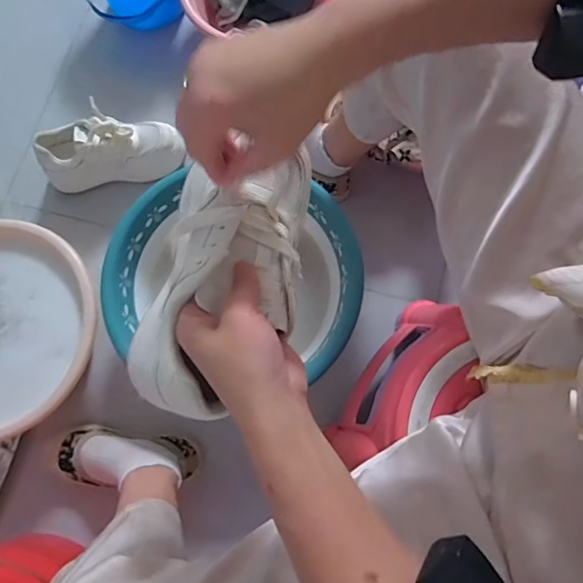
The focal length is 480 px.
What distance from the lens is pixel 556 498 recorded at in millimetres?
300

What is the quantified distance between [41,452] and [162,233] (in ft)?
1.272

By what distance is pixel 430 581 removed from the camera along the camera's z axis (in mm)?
243

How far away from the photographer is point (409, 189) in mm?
955

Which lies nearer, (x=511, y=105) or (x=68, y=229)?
(x=511, y=105)

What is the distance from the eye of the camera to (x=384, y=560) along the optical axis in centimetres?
26.6

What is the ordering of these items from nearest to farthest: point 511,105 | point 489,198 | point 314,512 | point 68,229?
1. point 314,512
2. point 511,105
3. point 489,198
4. point 68,229

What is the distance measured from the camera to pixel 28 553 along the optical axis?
2.009 ft

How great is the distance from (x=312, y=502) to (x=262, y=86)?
8.97 inches

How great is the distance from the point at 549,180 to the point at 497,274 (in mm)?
89

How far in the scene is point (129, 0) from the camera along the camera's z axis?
841 mm

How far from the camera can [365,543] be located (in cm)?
26.5

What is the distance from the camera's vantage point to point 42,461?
0.756 metres

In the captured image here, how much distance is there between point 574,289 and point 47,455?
75.6 cm

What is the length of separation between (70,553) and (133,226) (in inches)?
18.18

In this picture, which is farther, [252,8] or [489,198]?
[252,8]

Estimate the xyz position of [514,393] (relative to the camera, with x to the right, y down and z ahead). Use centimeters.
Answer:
(16.6, 7.5, 35.5)

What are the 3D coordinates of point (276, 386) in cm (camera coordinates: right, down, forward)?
(-0.9, 5.5, 28.1)

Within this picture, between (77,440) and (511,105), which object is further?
(77,440)

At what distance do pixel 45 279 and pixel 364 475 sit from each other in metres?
0.571

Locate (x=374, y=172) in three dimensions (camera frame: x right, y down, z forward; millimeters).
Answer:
(166, -241, 939)

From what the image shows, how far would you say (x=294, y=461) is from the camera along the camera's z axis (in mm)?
272

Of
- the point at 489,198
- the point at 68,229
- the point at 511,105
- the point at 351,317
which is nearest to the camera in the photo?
the point at 511,105
